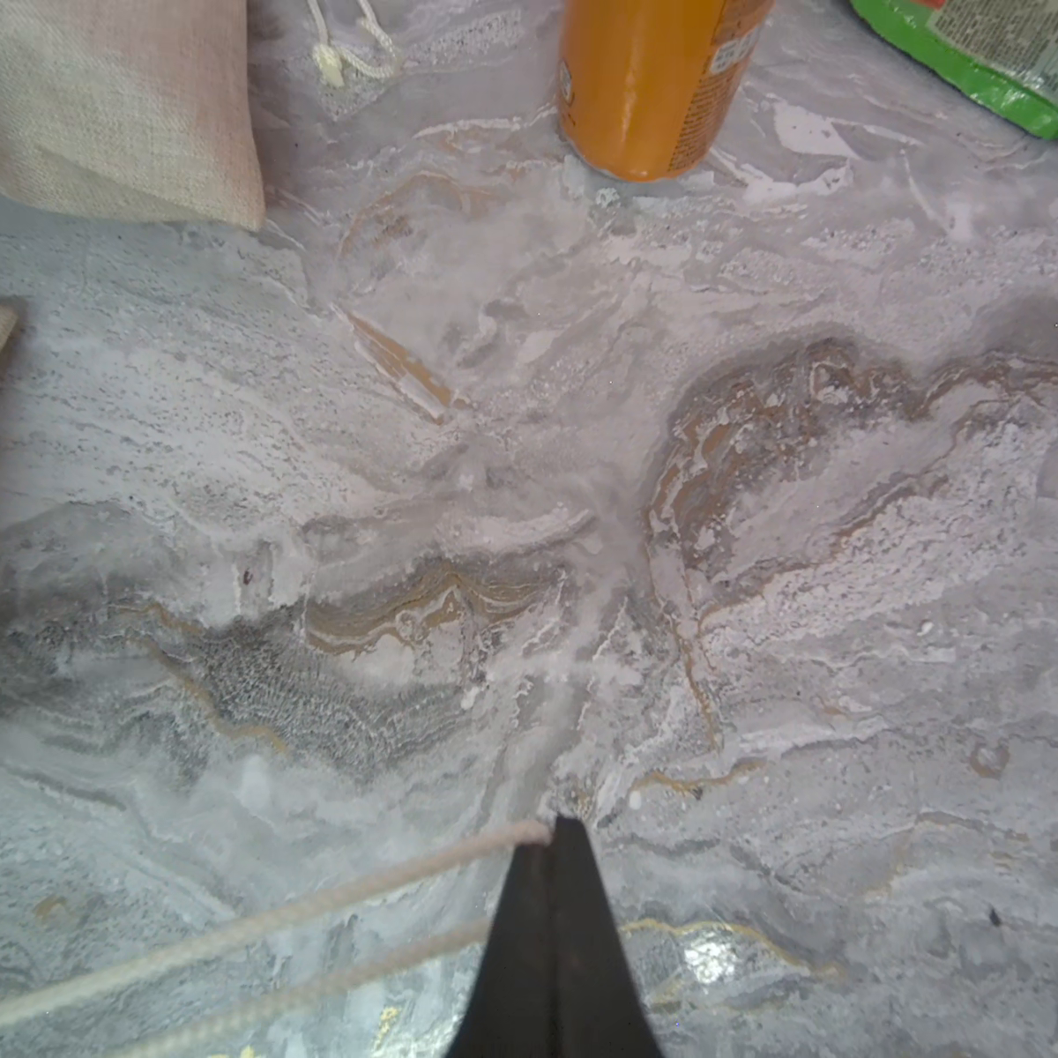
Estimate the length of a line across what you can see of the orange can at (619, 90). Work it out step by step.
Physical size ≈ 6.1 cm
Edges: (557, 90), (734, 90)
Apparent size = 734 - 557 = 177 px
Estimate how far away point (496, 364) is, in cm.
21.9
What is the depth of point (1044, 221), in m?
0.244
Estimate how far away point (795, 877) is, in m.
0.197
